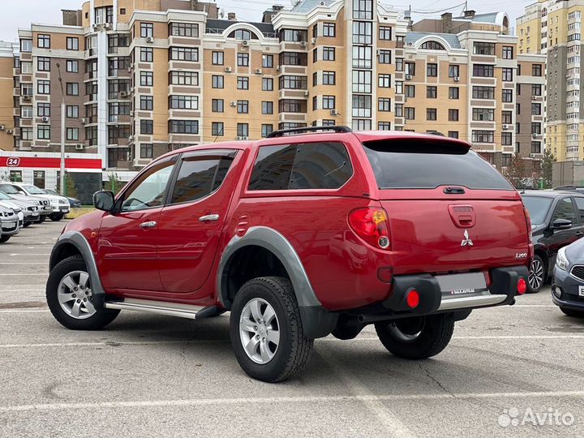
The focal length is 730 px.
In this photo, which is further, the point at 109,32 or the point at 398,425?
the point at 109,32

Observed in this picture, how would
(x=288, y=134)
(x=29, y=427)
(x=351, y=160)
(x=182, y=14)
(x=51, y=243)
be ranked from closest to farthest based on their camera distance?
(x=29, y=427) < (x=351, y=160) < (x=288, y=134) < (x=51, y=243) < (x=182, y=14)

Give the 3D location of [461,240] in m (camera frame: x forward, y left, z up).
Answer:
(5.29, -1.22, -0.15)

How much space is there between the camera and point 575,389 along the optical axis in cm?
556

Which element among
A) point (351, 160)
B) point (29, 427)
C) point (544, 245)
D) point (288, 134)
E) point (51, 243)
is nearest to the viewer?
point (29, 427)

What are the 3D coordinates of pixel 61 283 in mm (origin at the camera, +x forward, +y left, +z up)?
(7746, 2434, -680)

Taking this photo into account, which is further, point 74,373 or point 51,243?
point 51,243

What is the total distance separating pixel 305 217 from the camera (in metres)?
5.39

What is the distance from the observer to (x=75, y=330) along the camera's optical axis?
25.3 ft

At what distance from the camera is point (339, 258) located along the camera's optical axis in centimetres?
510

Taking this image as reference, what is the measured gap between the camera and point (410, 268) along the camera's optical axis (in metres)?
5.05

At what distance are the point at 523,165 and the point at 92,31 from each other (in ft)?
154

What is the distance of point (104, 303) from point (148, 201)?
1.19 metres

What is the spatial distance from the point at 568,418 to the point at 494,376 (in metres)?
1.16

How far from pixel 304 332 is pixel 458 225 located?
1.35 meters

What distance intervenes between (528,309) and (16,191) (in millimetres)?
26667

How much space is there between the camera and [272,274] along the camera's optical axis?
6.13 m

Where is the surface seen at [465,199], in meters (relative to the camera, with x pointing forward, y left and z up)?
(5.45, -1.29, 0.15)

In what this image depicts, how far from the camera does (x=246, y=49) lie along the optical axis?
73.4m

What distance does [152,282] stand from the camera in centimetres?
678

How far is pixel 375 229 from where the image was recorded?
16.3 feet

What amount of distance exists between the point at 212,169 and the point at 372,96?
68165 millimetres

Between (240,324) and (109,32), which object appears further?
(109,32)
